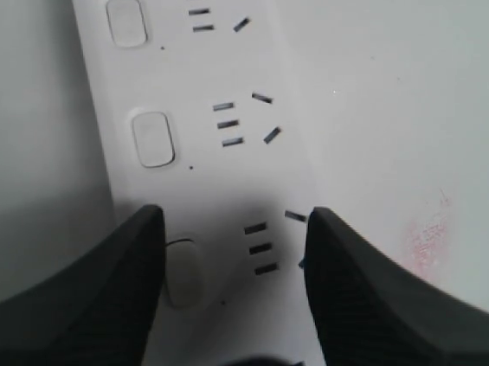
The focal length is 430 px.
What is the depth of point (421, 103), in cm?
19.9
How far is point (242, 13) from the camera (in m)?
0.155
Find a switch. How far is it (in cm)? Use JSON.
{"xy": [181, 272], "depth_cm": 12.9}
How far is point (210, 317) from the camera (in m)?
0.127
